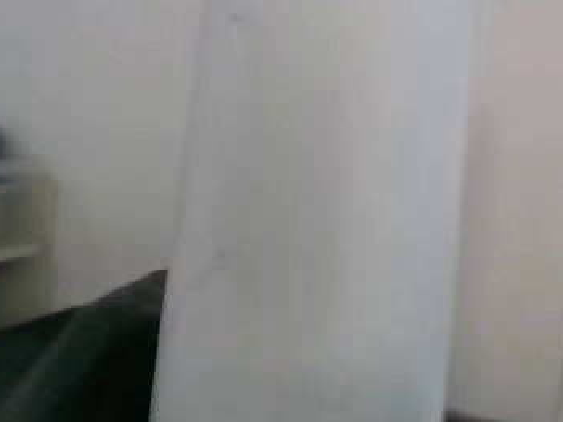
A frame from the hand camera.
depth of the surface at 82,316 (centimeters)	7.7
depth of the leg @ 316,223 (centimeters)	6.3
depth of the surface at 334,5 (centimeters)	6.4
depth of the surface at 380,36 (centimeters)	6.4
